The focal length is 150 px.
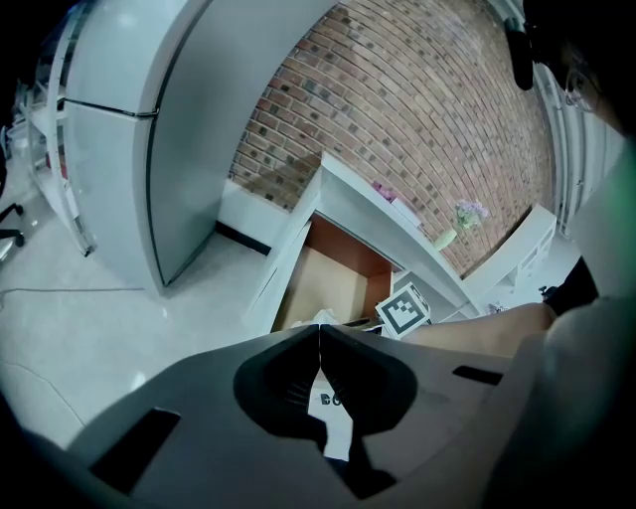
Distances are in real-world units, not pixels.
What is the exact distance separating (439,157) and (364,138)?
1.620 ft

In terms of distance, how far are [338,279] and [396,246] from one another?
8.03 inches

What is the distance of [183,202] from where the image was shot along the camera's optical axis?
45.0 cm

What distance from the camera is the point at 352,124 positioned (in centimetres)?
61.2

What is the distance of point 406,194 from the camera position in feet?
2.75

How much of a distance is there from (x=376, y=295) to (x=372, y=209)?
0.979 ft

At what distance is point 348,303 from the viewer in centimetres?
44.8

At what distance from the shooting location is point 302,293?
15.10 inches

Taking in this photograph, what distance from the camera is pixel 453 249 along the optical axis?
111.5cm

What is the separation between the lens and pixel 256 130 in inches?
24.38

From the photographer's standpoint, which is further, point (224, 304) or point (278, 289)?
point (224, 304)

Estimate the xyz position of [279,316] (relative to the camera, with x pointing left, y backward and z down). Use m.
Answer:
(0.093, -0.334, 0.148)

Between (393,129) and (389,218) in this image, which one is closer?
(389,218)

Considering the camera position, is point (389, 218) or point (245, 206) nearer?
point (389, 218)

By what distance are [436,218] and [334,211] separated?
3.509 ft

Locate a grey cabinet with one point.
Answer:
(130, 150)

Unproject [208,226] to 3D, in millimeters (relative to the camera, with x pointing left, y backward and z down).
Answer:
(696, -810, -174)

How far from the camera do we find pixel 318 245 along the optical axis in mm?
427
